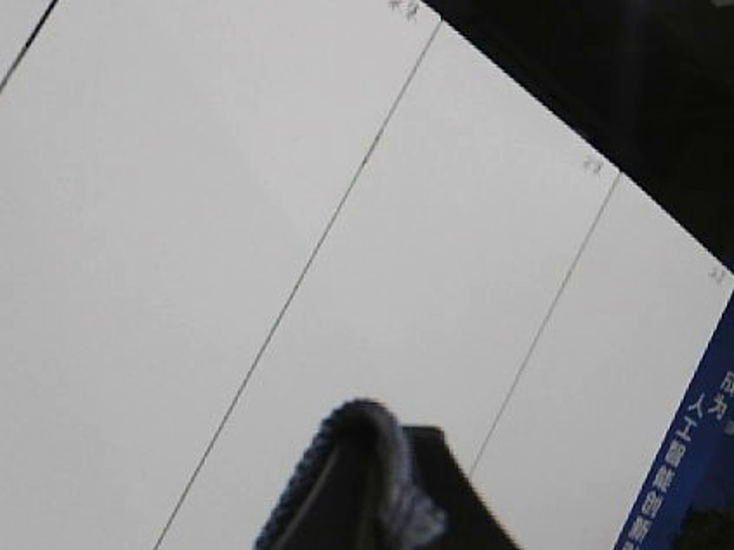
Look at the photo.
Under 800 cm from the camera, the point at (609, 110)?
Yep.
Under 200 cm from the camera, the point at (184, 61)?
Yep.
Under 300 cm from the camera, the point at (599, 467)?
Yep.
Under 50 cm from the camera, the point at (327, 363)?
Nope.
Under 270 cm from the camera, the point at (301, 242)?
Yep.
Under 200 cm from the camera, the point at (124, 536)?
Yep.
